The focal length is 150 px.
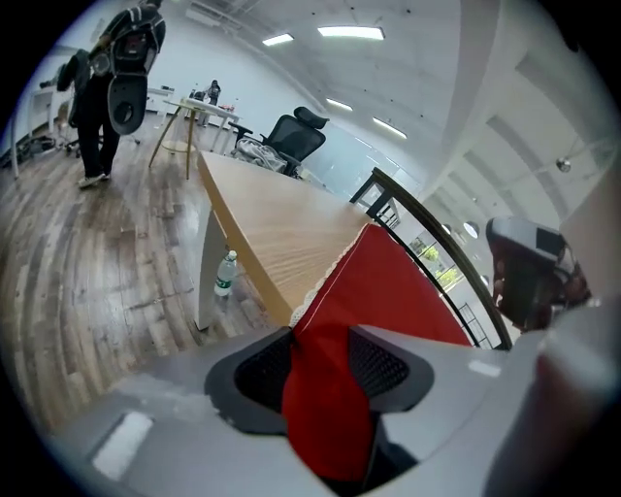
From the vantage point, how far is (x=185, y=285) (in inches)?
25.79

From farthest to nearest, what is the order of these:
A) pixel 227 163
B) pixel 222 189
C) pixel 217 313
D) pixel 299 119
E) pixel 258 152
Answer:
1. pixel 299 119
2. pixel 258 152
3. pixel 217 313
4. pixel 227 163
5. pixel 222 189

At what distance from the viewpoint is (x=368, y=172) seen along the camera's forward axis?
4.831 meters

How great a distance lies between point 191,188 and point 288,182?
1.519 metres

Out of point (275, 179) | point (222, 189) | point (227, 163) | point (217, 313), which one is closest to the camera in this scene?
point (222, 189)

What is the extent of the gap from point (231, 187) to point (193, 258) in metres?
0.922

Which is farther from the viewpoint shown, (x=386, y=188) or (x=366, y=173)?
(x=366, y=173)

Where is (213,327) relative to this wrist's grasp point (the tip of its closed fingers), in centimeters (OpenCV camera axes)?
(-53.3, 33.1, 51.1)

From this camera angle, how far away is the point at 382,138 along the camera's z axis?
13.881ft

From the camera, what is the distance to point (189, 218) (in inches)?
36.87

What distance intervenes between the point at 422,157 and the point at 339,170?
3066 mm

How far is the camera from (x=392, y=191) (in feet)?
2.588

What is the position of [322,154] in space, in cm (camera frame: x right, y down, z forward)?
(30.5, -416.7, 547.3)

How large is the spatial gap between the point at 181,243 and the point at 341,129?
677.1 centimetres

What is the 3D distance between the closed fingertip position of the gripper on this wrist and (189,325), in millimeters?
825

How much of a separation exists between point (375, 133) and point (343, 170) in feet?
6.201

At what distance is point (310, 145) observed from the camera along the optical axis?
3.511 ft

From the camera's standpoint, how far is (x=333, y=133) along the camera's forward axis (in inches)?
199.67

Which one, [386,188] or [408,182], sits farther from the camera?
[408,182]

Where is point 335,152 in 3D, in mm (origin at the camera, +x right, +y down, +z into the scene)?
(806, -4101, 5234)

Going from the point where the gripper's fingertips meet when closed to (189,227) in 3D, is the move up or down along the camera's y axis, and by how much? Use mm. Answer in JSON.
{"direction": "up", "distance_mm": 248}

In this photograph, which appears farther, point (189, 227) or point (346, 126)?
point (346, 126)

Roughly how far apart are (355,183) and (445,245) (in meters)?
5.205

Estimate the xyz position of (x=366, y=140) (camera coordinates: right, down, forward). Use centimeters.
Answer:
(193.0, -431.0, 457.4)

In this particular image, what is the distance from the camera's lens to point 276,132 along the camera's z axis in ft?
3.586

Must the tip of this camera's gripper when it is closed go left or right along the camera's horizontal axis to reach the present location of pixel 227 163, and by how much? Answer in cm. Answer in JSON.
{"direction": "left", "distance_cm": 15.8}

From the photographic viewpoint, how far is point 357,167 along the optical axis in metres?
4.975
